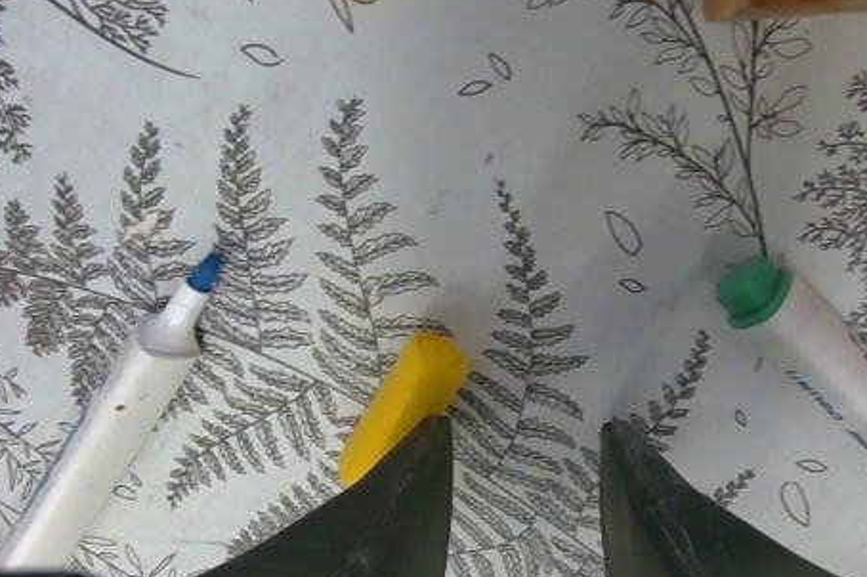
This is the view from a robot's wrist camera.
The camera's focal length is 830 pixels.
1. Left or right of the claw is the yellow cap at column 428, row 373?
Pretty sure it's left.
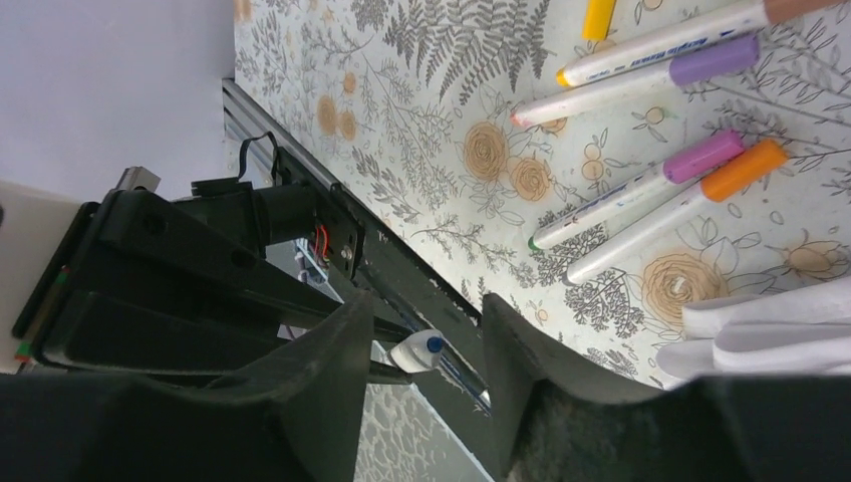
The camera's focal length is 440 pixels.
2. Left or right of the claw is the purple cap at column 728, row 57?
Pretty sure it's right.
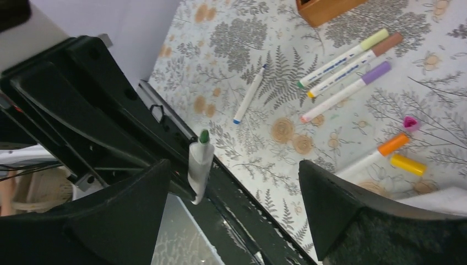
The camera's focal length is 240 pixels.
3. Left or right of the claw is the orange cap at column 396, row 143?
Pretty sure it's right.
